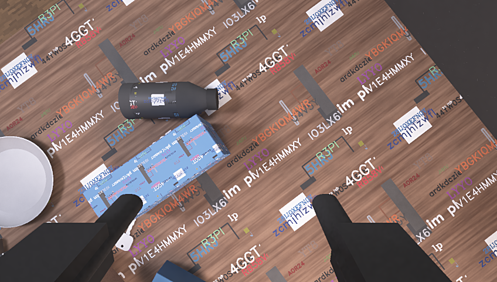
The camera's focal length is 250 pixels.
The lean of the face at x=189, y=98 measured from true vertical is 63 degrees.
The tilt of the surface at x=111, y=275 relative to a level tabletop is 90 degrees.
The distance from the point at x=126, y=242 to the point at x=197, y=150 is 203mm.
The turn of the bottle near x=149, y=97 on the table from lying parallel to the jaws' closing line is 1 degree.
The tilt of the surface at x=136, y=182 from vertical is 90 degrees.
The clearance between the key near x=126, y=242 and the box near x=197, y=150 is 14mm.
